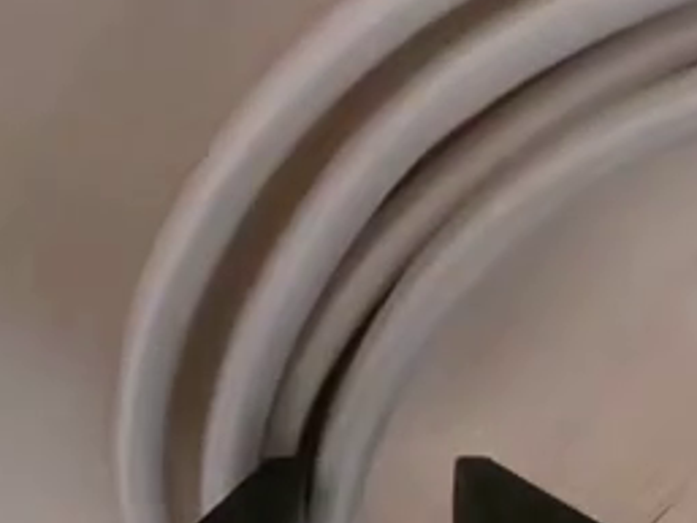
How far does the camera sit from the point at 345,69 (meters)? 0.086 m
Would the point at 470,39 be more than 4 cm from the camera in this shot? yep
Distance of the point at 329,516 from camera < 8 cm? nope
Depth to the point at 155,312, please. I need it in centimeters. 9.1 cm
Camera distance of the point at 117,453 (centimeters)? 9.8 cm
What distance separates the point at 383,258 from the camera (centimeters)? 9.7 cm
